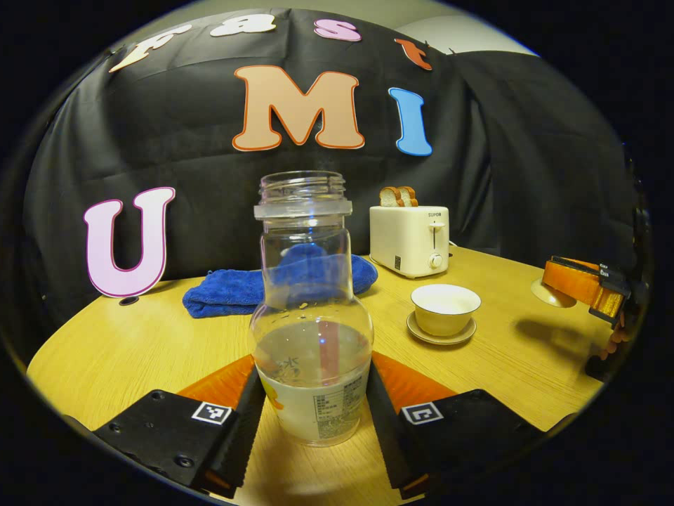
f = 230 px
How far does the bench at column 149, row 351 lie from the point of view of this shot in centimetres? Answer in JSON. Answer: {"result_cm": 21.3}
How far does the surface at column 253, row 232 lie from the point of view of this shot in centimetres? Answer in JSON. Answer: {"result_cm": 61.5}
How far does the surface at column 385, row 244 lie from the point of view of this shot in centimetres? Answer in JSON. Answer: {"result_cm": 59.7}
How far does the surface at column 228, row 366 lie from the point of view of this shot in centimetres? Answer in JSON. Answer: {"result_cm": 10.5}
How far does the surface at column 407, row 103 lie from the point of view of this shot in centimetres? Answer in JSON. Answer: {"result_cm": 64.2}
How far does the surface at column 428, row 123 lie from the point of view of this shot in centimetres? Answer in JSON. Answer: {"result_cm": 70.3}
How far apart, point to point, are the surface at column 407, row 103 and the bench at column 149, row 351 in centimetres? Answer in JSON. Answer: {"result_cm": 106.3}
